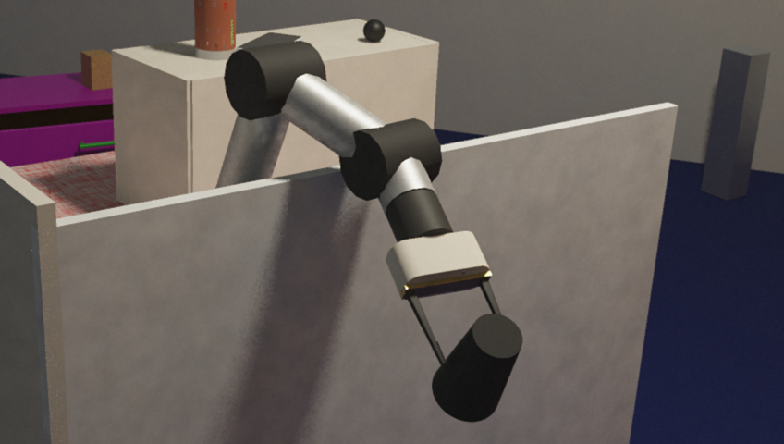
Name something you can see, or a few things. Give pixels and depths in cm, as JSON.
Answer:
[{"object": "ball", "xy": [373, 30], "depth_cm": 205.7}]

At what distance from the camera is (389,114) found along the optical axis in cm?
207.4

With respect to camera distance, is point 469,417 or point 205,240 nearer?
point 469,417

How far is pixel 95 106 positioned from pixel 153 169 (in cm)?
150.3

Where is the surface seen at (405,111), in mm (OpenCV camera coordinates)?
(24, -197, 2098)

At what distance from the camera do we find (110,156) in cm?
223.2

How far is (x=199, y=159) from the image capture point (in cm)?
182.7

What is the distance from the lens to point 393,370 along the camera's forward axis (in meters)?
1.590

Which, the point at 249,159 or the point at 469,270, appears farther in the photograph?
the point at 249,159

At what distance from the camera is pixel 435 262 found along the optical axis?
127.6 centimetres

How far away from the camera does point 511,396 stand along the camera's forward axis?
1.766m

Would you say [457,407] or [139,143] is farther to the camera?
[139,143]

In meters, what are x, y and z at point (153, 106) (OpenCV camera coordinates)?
(-0.377, -0.182, 1.860)

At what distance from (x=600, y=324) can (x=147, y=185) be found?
0.765 meters

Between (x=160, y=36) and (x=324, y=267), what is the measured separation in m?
4.113

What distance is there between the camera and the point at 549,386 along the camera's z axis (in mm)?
1816

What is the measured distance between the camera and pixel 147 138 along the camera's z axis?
189.6 cm

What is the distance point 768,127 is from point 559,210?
3.350 m
